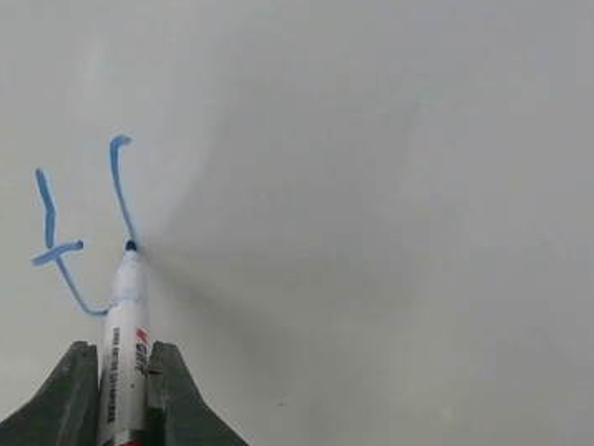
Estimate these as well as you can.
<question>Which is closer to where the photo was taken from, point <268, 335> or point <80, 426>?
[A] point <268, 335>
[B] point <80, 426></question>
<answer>B</answer>
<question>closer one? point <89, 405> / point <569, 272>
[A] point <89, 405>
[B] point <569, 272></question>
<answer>A</answer>
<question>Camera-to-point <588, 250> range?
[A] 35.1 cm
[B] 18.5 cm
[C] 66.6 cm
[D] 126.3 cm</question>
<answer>B</answer>
